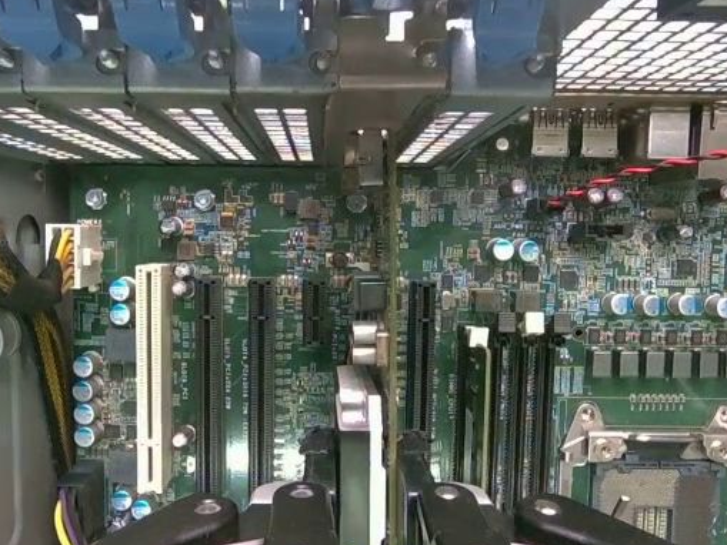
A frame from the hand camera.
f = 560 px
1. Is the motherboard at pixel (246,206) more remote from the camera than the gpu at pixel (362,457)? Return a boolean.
true
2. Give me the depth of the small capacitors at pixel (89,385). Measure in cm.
Roughly 20.9 centimetres from the viewpoint.
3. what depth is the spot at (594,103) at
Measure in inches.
7.7 inches.
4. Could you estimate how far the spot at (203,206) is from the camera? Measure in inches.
Approximately 8.4 inches.
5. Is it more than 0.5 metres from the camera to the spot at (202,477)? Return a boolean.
false
